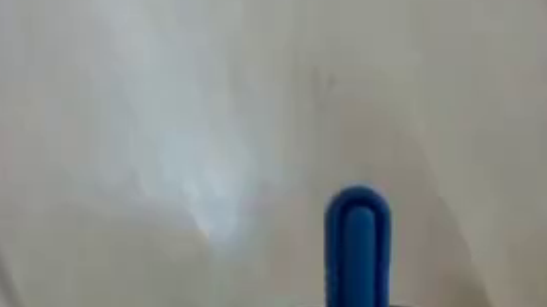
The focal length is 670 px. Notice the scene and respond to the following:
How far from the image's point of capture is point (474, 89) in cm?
12.5

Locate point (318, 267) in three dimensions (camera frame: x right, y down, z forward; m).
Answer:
(0.009, 0.022, 0.127)

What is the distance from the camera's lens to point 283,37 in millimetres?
128

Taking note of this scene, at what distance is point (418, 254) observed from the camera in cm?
12.6

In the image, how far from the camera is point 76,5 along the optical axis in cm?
13.1

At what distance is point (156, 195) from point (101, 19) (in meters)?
0.034

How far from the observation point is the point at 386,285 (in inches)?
3.72

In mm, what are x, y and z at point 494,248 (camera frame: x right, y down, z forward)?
(42, 18, 125)

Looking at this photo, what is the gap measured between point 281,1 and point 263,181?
0.034 metres

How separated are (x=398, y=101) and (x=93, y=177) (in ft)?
0.197

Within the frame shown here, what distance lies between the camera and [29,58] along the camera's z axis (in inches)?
5.18

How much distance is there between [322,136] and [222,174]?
0.067ft

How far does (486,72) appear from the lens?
125mm

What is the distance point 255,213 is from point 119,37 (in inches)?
1.64

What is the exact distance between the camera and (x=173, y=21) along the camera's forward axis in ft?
0.425

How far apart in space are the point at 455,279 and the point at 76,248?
74mm

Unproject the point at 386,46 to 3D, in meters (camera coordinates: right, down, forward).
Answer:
(0.021, -0.020, 0.127)

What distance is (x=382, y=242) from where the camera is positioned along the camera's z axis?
0.094 metres
